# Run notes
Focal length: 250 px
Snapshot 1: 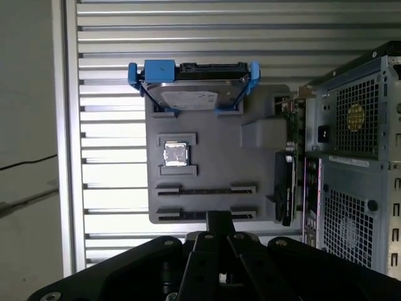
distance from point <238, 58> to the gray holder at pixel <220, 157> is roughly 15.0 cm
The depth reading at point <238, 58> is 37.0 cm.
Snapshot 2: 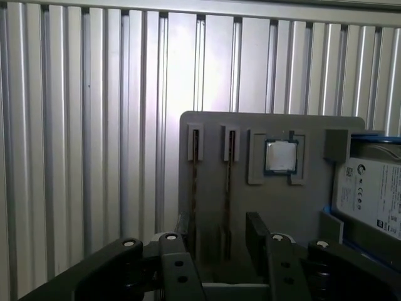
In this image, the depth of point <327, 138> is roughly 26.4 cm.
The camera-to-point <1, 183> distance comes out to 26.1 cm.
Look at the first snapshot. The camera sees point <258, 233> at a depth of 38.4 cm.
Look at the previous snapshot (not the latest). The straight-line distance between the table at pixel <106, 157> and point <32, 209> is 113.2 cm.
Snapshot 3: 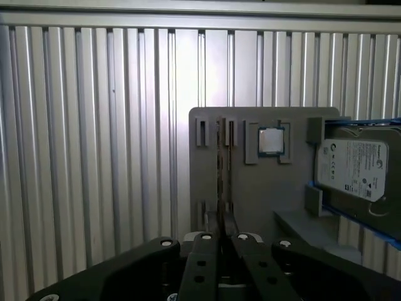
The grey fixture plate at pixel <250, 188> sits 33.5 cm from the camera.
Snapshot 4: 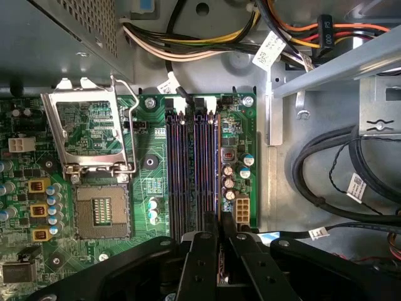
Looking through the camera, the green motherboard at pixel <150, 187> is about 18.7 cm away.
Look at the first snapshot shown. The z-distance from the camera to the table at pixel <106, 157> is 37.5 cm.
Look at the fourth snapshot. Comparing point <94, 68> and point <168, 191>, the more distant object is point <168, 191>.
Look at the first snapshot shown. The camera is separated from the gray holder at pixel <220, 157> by 36.8 cm.
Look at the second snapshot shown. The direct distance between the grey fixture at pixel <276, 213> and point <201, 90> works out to 15.8 cm.
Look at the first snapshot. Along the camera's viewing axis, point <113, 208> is 38.0 cm out.
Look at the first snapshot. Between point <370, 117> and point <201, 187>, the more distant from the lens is point <201, 187>.
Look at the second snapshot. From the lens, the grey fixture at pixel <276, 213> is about 27.4 cm away.
